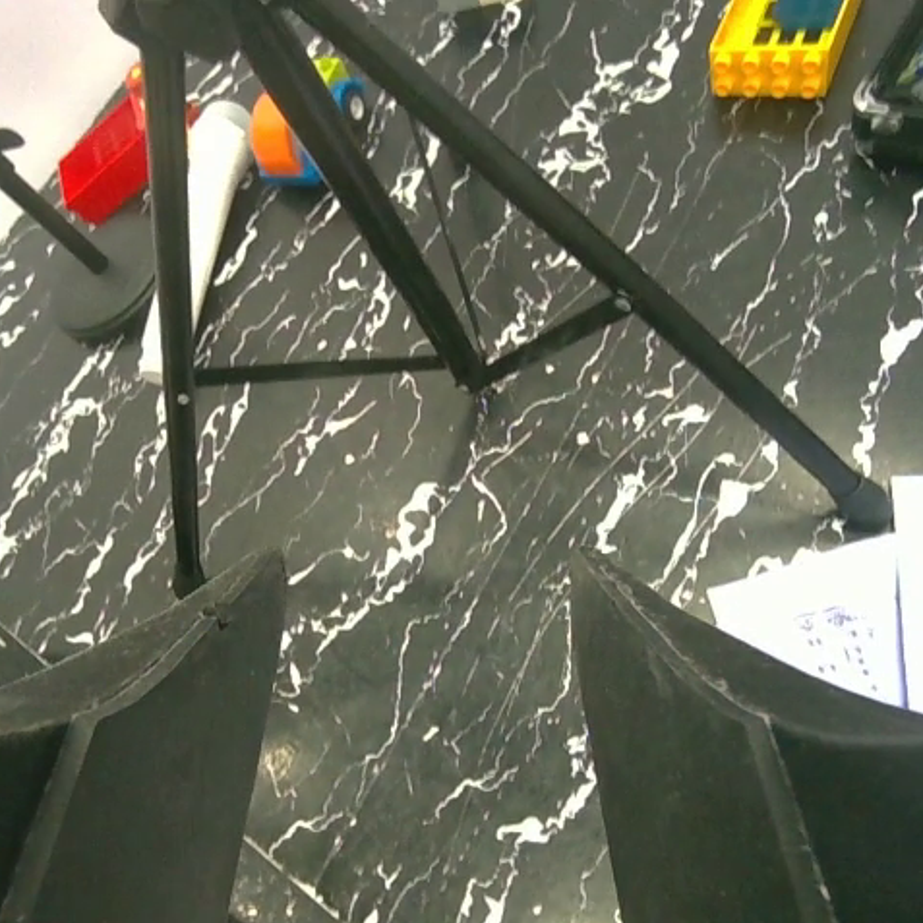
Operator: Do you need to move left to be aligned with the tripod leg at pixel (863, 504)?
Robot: no
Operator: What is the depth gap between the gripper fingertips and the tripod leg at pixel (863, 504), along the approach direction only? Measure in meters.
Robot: 0.11 meters
